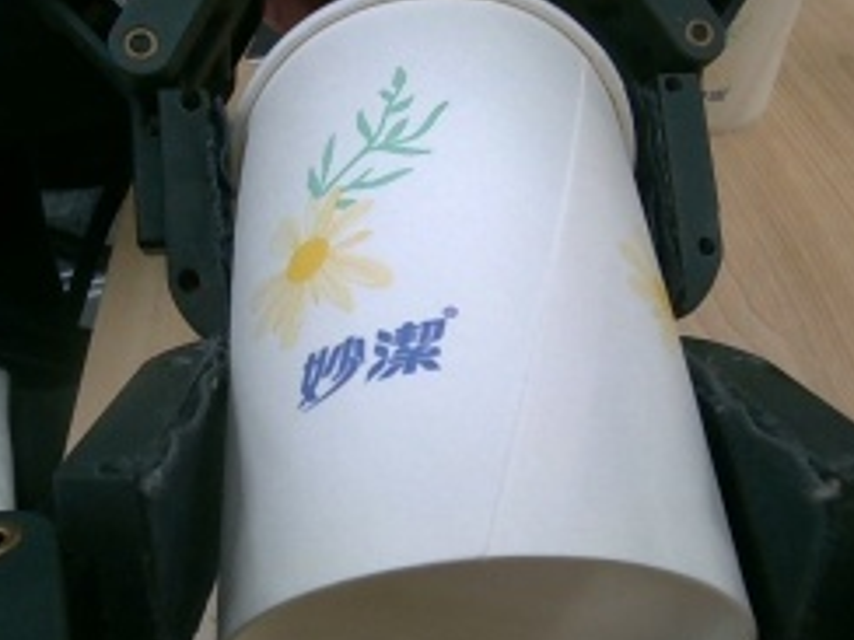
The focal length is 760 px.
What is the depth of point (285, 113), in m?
0.094
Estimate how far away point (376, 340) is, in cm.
7.0
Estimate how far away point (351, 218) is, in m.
0.079
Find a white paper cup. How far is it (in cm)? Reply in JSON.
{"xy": [484, 606], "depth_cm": 6.5}
